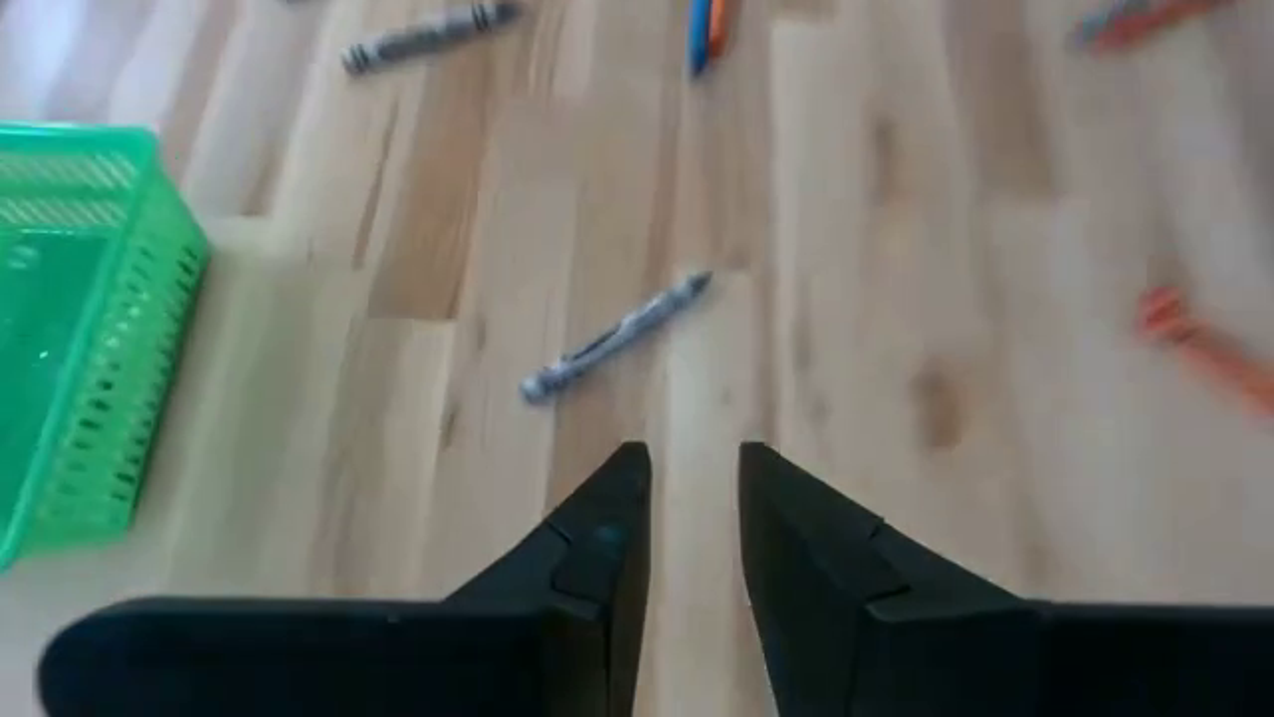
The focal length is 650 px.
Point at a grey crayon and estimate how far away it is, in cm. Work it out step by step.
Position in the image: (612, 341)
Edge pixels: (523, 399), (709, 280)
Apparent span = sqrt((709 - 523)**2 + (399 - 280)**2) = 221 px
Actual span ~ 9.1 cm
Depth = focal length * actual span / apparent span = 650 * 9.1 / 221 = 26.8 cm
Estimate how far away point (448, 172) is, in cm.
28.9
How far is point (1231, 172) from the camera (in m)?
0.295
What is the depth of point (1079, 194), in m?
0.290
